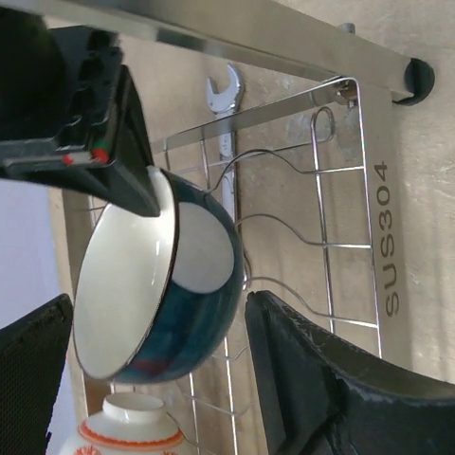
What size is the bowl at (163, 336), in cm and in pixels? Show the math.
True size ≈ 9.8 cm
Opposite edges: (132, 383), (187, 182)
Size in the image = √((187 − 132)² + (383 − 182)²) = 208 px
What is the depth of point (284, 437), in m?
0.12
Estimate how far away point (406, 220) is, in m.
0.22
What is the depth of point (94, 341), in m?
0.23
